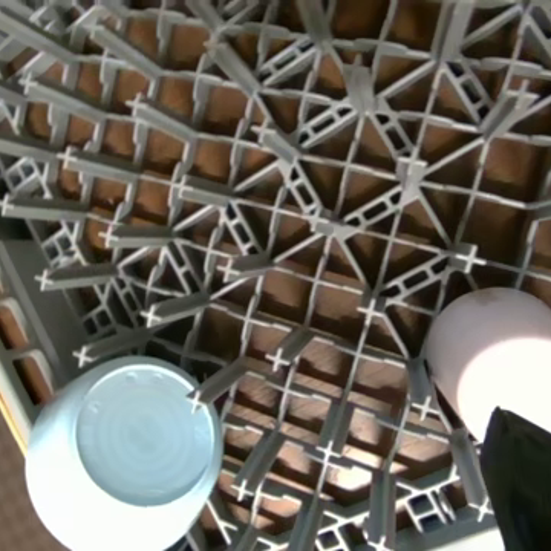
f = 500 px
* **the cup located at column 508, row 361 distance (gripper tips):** 16 centimeters
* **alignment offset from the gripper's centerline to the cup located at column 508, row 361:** 11 centimeters to the right, 5 centimeters down
